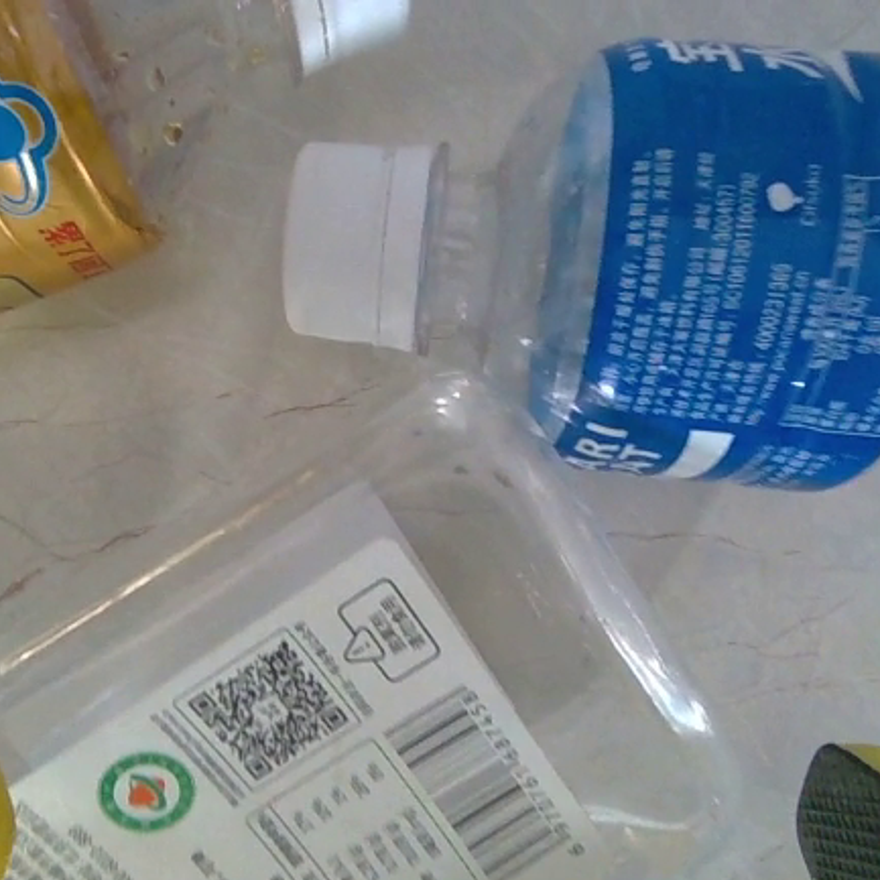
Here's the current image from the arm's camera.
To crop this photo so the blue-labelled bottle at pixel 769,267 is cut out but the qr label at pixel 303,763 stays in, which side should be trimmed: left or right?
Right
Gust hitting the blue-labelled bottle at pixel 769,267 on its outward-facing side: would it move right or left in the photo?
Left
